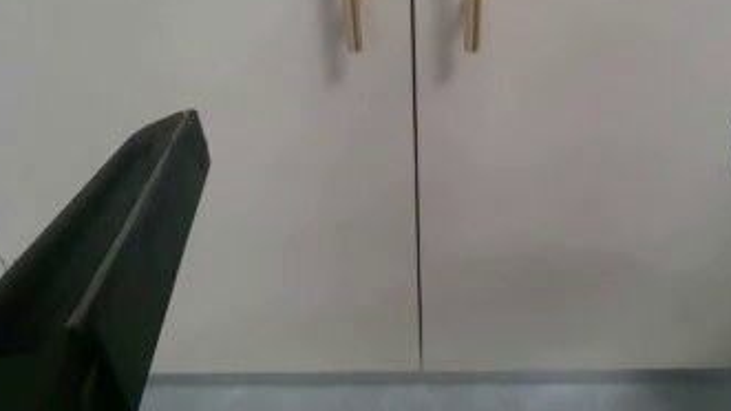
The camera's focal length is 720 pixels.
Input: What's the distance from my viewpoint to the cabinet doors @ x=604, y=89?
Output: 53.7 cm
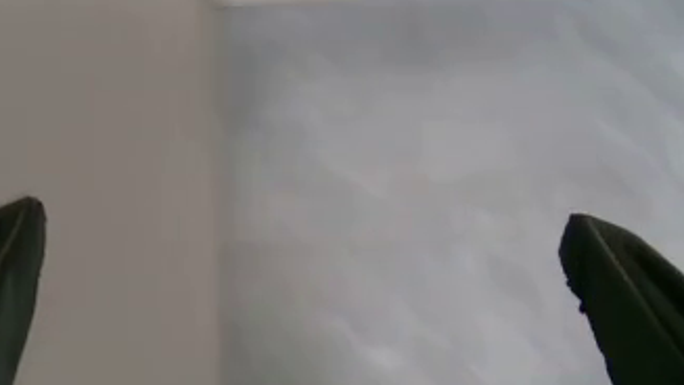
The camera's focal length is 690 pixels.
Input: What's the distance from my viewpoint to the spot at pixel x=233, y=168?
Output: 74.9 cm
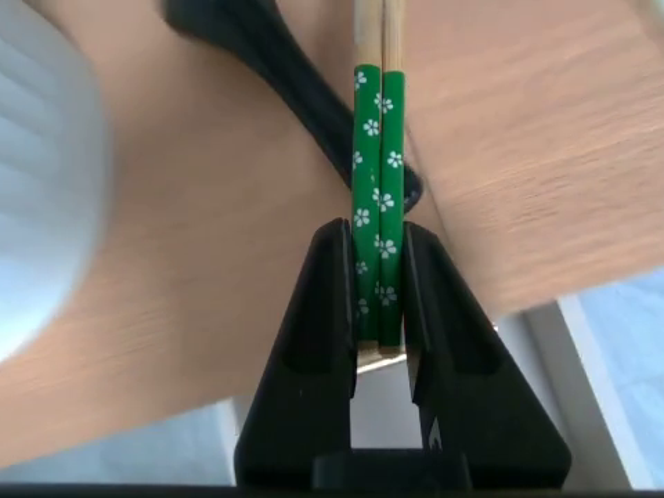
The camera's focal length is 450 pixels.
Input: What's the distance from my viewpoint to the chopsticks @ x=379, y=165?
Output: 14.6 cm
